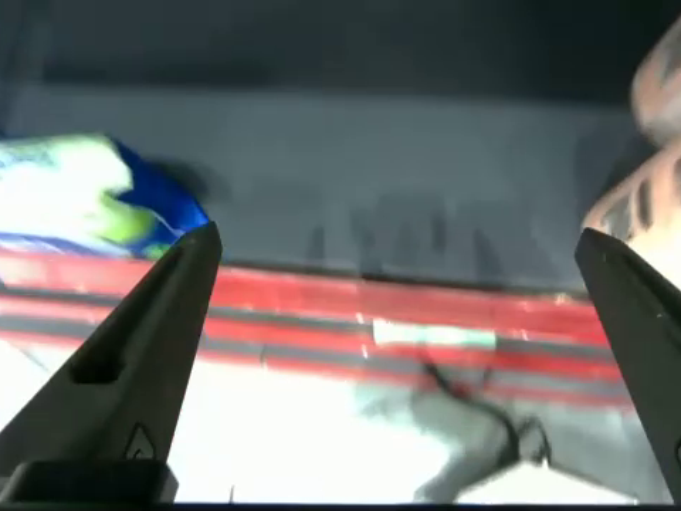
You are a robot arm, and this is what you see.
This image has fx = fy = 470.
Can you tell how far the spot at pixel (64,34) is from the camera?
[1] 57.9 centimeters [2] 39.3 centimeters [3] 85.4 centimeters
2
Camera distance of the spot at pixel (678,168)?
[1] 5.7 centimeters [2] 12.7 centimeters [3] 8.5 centimeters [4] 19.0 centimeters
4
distance the spot at pixel (105,186) and the spot at pixel (678,168)
[1] 53.9 centimeters [2] 76.5 centimeters [3] 38.0 centimeters [4] 26.7 centimeters
4
